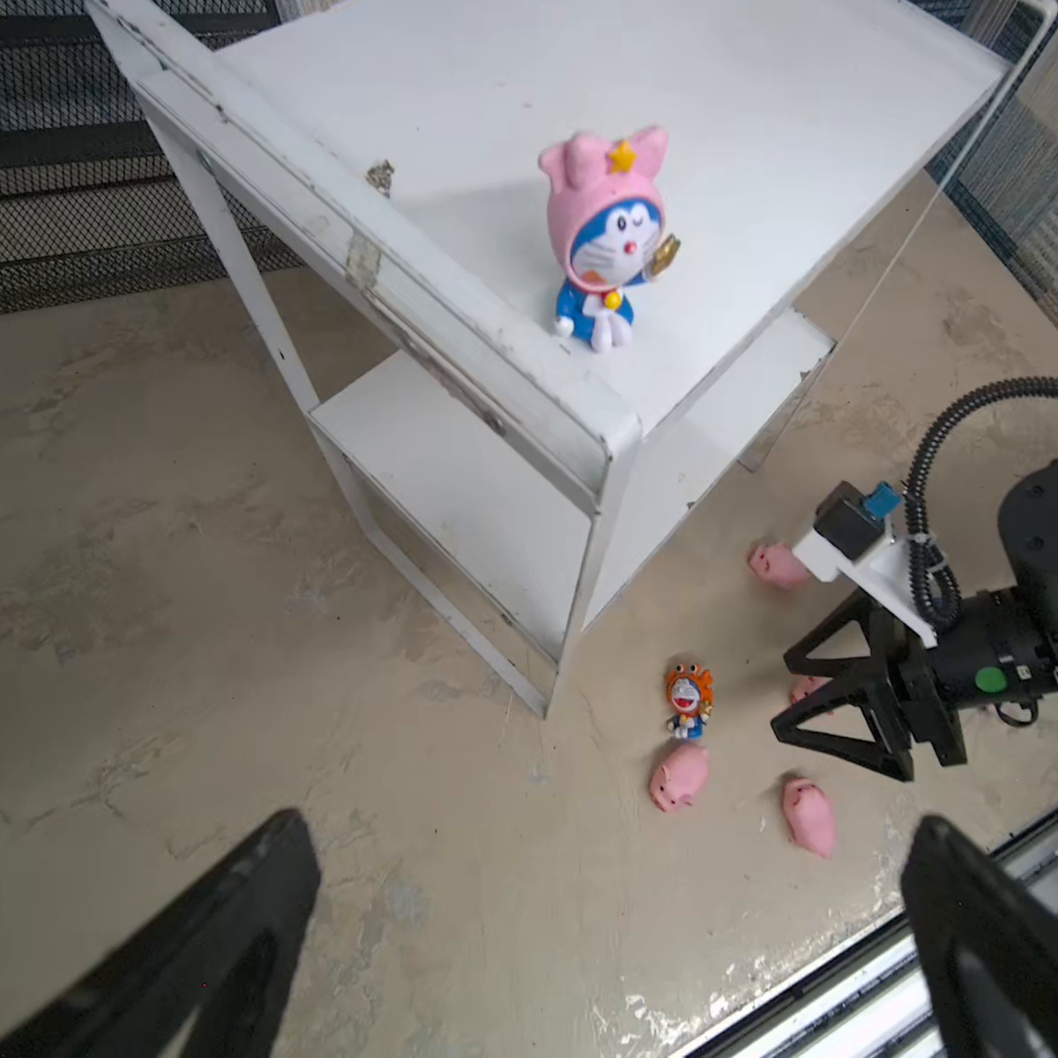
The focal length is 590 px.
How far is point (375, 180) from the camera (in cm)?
18.6
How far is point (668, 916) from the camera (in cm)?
40.3
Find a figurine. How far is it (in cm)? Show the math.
Pixel: (607, 214)
Endpoints: (602, 139), (622, 345)
Apparent size = √((622 − 602)² + (345 − 139)²) = 207 px
True size ≈ 5.0 cm
Depth = focal length × true size / apparent size = 590 × 5.0 / 207 = 14.3 cm
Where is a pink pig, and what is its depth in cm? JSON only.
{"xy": [682, 773], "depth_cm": 41.8}
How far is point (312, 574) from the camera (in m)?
0.468
